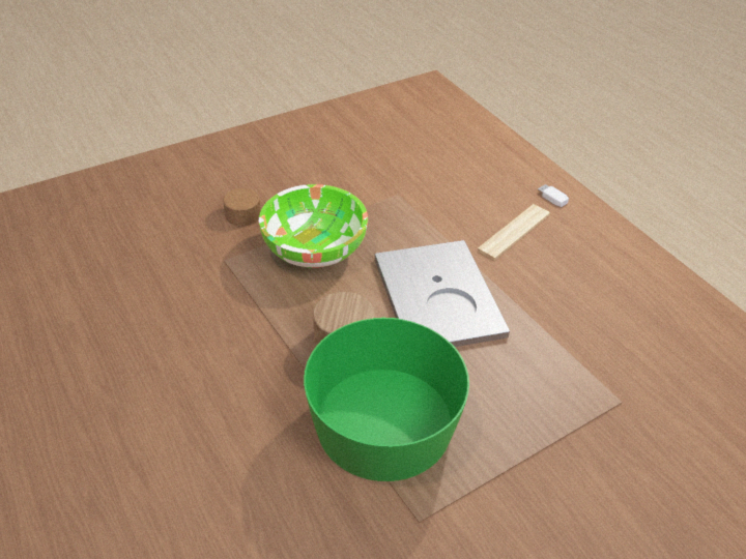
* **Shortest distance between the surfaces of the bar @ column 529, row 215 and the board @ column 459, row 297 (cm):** 1.4
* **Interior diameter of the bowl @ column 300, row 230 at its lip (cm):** 10.5
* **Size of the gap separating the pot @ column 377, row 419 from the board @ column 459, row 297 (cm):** 2.2
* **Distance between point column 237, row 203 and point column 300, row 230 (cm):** 7.9
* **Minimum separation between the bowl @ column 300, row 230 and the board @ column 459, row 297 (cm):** 2.1
